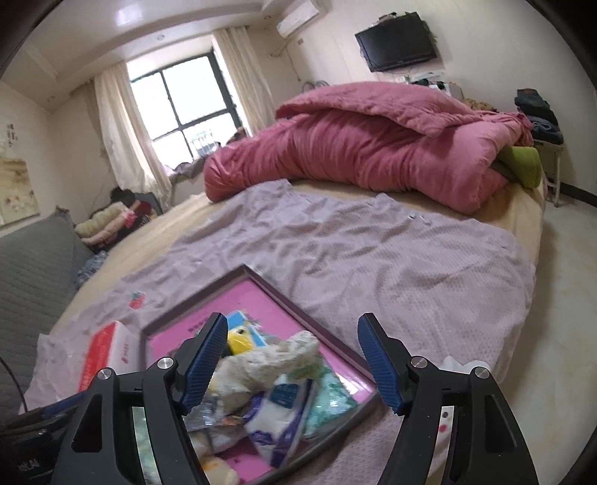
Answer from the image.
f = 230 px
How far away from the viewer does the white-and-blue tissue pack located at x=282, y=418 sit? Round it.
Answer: Looks like 13 centimeters.
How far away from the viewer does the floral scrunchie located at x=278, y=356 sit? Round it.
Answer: Looks like 15 centimeters.
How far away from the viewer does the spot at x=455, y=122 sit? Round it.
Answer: Looks like 30 centimeters.
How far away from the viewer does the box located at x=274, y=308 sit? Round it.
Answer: Looks like 31 centimeters.
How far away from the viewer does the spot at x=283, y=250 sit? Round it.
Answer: Looks like 41 centimeters.
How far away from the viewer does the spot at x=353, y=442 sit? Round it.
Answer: Looks like 13 centimeters.
